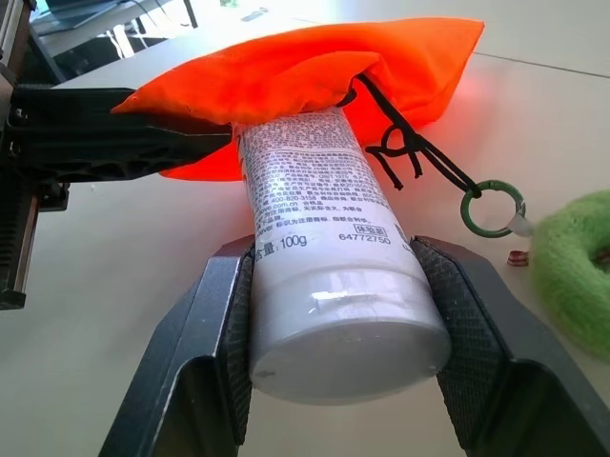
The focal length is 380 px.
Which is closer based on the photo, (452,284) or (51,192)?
(452,284)

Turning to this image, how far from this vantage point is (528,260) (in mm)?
133

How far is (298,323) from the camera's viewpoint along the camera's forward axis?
6.4 centimetres

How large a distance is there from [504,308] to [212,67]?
0.365 feet

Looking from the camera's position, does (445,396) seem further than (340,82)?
No

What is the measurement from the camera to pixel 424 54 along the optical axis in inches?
5.96

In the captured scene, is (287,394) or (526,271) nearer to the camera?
(287,394)

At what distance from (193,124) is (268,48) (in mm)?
37

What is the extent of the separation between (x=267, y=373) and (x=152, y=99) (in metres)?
0.095

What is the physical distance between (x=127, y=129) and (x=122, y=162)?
0.013m

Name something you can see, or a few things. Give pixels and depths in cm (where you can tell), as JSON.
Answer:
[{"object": "green ring", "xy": [491, 208]}, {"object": "fuzzy green pom-pom", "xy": [573, 270], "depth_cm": 11.5}, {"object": "tube", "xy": [315, 199], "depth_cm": 8.9}]

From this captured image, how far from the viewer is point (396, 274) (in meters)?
0.072

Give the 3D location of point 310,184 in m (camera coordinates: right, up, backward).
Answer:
(0.002, 0.011, -0.094)

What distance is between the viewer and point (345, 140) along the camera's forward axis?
115 millimetres

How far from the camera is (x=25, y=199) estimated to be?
5.15 inches

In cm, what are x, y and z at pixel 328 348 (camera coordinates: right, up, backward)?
(0.4, -2.2, -6.7)

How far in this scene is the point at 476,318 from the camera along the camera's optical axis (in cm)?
6.3

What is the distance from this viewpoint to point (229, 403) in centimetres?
6.2
